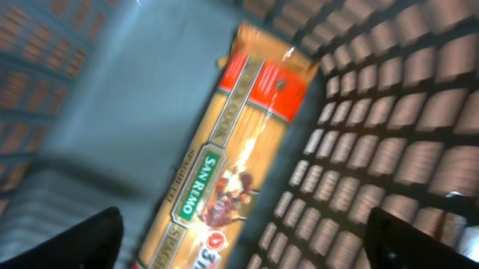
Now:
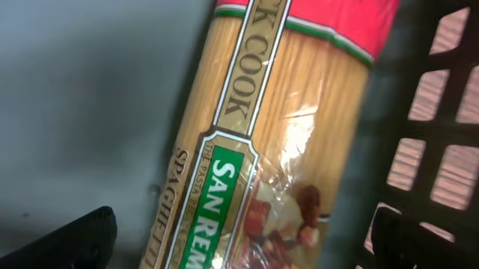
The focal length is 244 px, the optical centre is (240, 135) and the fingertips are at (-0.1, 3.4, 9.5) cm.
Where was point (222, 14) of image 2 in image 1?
[219, 92]
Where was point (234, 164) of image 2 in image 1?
[215, 159]
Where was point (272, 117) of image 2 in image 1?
[235, 141]
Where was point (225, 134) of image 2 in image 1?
[213, 145]
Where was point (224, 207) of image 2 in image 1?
[208, 178]
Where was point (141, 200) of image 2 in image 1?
[166, 173]
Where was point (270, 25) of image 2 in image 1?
[240, 101]
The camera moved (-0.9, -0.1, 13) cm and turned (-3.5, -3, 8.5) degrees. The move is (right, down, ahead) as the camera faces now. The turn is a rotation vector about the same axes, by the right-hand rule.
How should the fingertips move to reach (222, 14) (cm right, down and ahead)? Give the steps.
Same point in image 1: (219, 92)
Lens distortion: small
Without the rotation = (219, 92) rotated by (3.5, 3, -8.5) degrees = (224, 79)
Shift in y = 79 - 14 = 65 px
Pixels from centre = 79 - 135 = -56 px
Depth = (focal length * move down - pixels from centre * move ahead) / shift = (244 * (-0.1) - (-56) * 13) / 65 = (-24.4 - (-728)) / 65 = 703.6 / 65 = 10.8 cm
Right of the camera = (x - centre x) * depth / focal length = (222 - 240) * 10.8 / 244 = -0.8 cm
Down from the camera = (y - centre y) * depth / focal length = (14 - 135) * 10.8 / 244 = -5.4 cm
Offset = (right, down, depth) - fingertips = (-0.8, -5.4, 10.8) - (-0.1, 3.4, 9.5) = (-0.7, -8.8, 1.3) cm
Would the fingertips close on that exact spot? no
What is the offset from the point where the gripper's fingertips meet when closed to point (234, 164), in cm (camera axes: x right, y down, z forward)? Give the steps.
Same point in image 1: (215, 159)
Lens distortion: small
Without the rotation = (215, 159) rotated by (3.5, 3, -8.5) degrees = (231, 146)
Shift in y = 146 - 164 = -18 px
Pixels from centre = 146 - 135 = 11 px
Depth = (focal length * move down - pixels from centre * move ahead) / shift = (244 * (-0.1) - 11 * 13) / (-18) = (-24.4 - 143) / (-18) = -167.4 / (-18) = 9.3 cm
Right of the camera = (x - centre x) * depth / focal length = (234 - 240) * 9.3 / 244 = -0.2 cm
Down from the camera = (y - centre y) * depth / focal length = (164 - 135) * 9.3 / 244 = 1.1 cm
Offset = (right, down, depth) - fingertips = (-0.2, 1.1, 9.3) - (-0.1, 3.4, 9.5) = (-0.1, -2.3, -0.2) cm
Would the fingertips close on that exact spot? no
